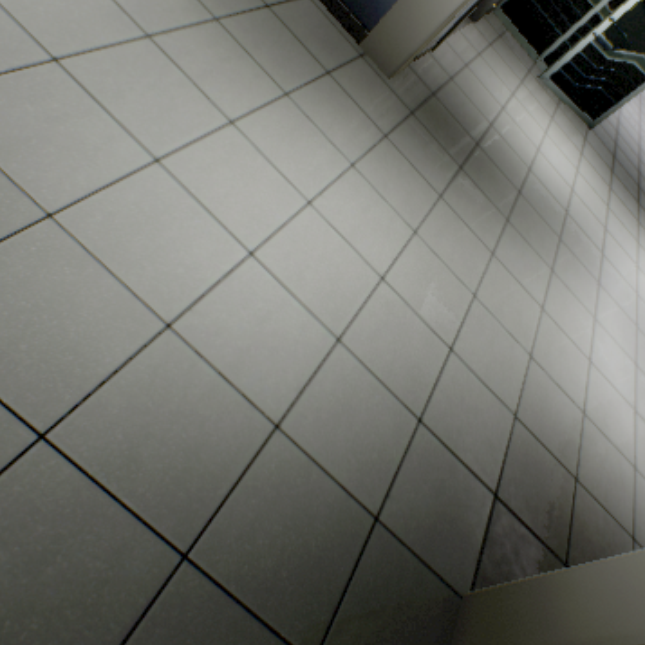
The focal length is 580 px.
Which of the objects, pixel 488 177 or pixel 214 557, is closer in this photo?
pixel 214 557

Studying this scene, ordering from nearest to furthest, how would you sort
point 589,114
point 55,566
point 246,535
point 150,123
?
point 55,566
point 246,535
point 150,123
point 589,114

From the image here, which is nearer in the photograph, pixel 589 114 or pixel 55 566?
pixel 55 566

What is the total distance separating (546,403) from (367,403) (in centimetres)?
132

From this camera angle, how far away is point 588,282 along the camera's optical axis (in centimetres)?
424

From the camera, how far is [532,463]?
283 cm

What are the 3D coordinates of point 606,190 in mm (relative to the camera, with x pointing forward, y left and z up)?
(5618, -3011, 1397)

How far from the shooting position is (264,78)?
296 cm

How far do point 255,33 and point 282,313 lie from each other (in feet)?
5.64

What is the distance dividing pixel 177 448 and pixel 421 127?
276 cm

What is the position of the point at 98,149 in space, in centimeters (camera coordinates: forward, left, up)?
(219, 78, 64)

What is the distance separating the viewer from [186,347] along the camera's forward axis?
205 centimetres

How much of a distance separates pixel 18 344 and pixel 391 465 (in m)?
1.33

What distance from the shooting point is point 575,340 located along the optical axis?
12.1ft

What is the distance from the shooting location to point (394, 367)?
257cm

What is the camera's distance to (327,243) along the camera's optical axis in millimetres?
2682

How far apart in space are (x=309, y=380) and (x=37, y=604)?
41.0 inches

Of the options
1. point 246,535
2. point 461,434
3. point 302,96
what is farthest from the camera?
point 302,96

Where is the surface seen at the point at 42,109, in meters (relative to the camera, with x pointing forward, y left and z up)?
(2.13, 0.95, 0.75)

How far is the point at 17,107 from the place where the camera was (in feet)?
6.83

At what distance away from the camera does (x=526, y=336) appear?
334 centimetres

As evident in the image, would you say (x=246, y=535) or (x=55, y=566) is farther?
(x=246, y=535)

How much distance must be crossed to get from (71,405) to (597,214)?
4.86 m
